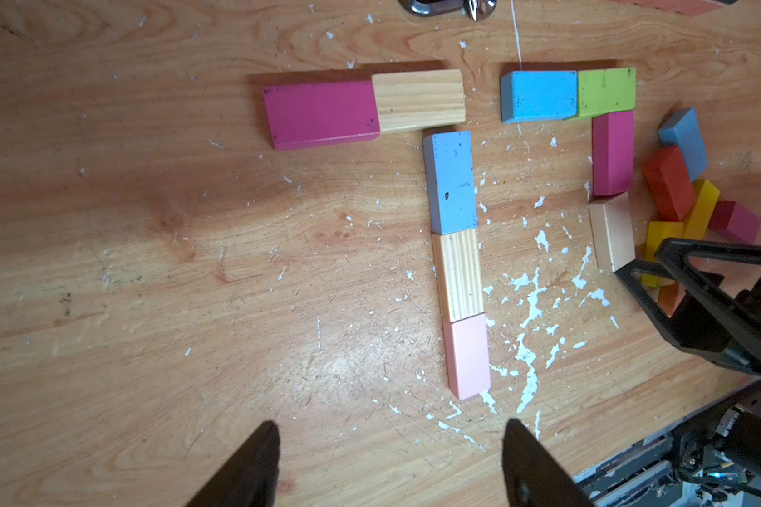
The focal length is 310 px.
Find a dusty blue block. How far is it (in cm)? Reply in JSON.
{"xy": [451, 197], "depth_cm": 20.2}
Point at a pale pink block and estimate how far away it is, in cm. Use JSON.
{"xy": [466, 338], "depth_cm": 22.5}
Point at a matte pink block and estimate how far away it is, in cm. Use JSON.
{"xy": [318, 114], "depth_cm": 16.7}
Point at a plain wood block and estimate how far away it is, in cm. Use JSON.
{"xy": [420, 99], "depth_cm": 18.5}
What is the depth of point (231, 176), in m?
0.169
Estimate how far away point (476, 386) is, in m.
0.234
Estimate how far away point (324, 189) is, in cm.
18.7
